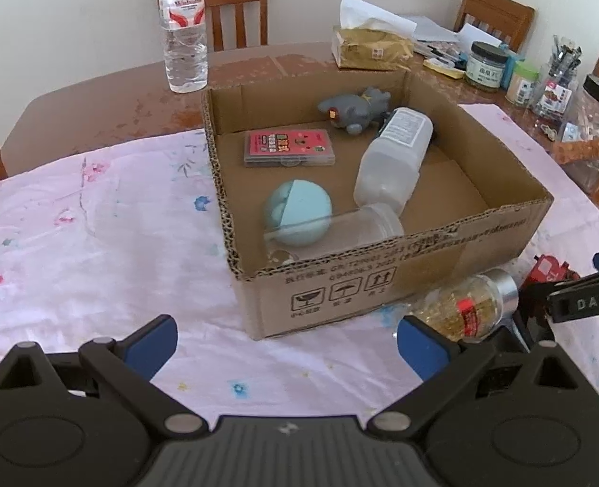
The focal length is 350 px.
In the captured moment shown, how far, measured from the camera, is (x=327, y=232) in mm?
219

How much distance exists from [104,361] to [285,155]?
27.6 cm

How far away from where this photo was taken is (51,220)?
29.1cm

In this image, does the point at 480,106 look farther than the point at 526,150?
Yes

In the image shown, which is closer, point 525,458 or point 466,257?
point 525,458

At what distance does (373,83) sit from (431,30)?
3.450 feet

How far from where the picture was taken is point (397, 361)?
22.5 cm

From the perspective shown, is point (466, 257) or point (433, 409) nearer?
point (433, 409)

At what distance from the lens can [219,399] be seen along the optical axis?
20.4 cm

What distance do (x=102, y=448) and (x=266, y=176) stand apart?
291 millimetres

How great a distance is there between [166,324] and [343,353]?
0.14m

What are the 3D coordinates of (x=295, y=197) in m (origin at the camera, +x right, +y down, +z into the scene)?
(-0.003, -0.034, 0.265)

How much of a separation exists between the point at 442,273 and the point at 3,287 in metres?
0.37

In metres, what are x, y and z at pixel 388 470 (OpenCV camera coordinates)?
(0.015, 0.037, 0.047)

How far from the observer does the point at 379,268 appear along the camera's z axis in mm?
205

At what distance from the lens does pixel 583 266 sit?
0.28m

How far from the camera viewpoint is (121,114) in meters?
0.43

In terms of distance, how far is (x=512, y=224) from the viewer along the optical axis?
22.5cm

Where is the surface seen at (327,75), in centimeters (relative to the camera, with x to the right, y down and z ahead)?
(3.1, -18.4, 35.7)

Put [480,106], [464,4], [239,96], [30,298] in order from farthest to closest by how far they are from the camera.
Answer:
[464,4] > [480,106] > [239,96] > [30,298]

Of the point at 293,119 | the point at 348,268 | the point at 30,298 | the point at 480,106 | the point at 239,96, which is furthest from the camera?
the point at 480,106

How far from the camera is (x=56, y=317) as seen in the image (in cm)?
22.5

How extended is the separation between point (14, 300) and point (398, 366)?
314 mm
